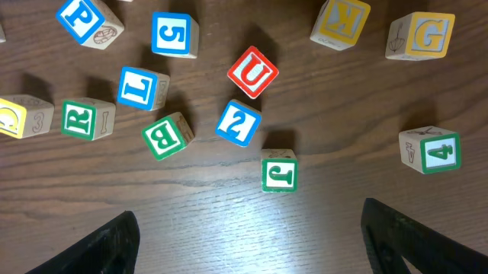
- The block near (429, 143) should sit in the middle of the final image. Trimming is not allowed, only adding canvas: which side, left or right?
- right
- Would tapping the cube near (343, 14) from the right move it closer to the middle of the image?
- yes
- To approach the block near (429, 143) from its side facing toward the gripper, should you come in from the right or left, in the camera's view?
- left
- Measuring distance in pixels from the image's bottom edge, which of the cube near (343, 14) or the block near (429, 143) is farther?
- the cube
